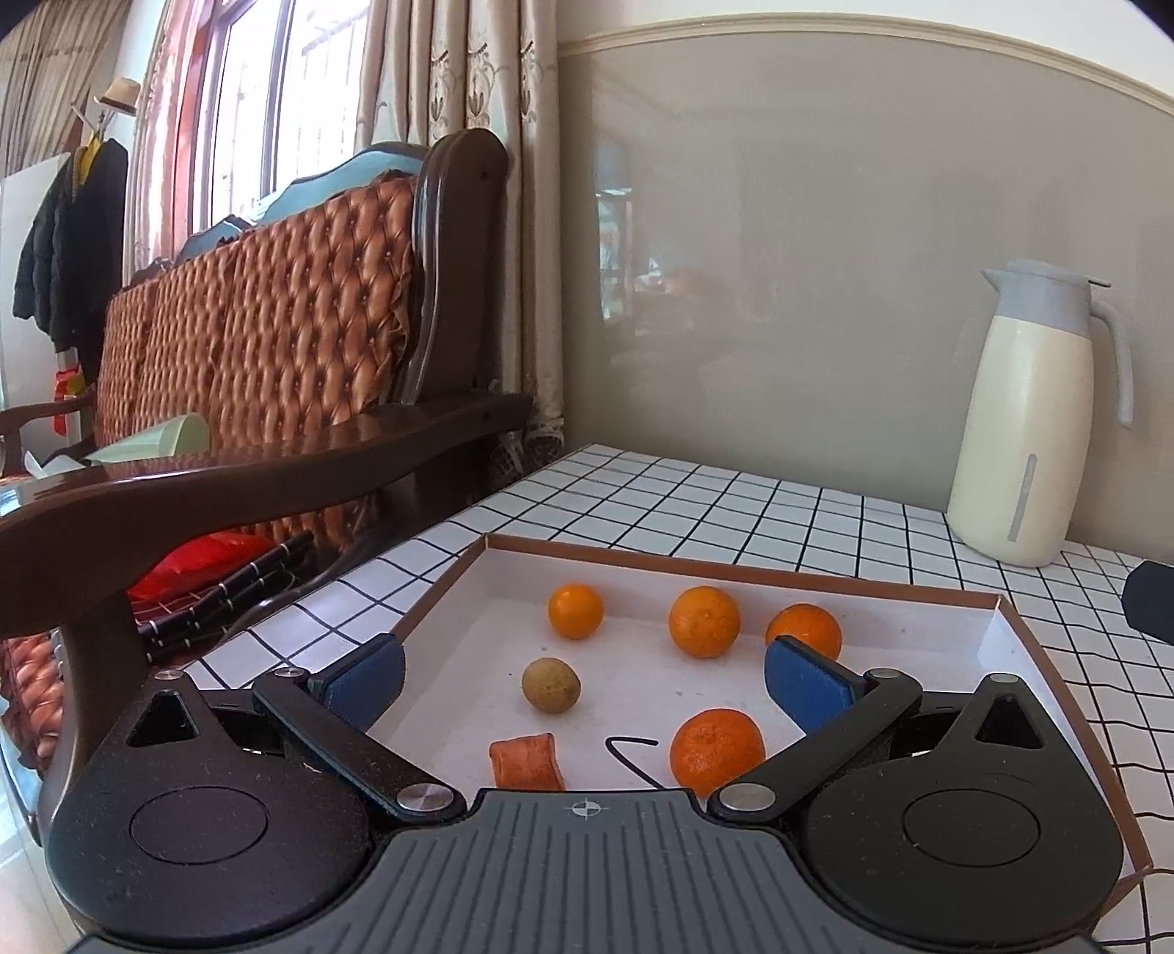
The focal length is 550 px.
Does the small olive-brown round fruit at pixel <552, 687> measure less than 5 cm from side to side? yes
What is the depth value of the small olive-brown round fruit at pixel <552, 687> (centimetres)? The camera is 24.6 cm from the small olive-brown round fruit at pixel <552, 687>.
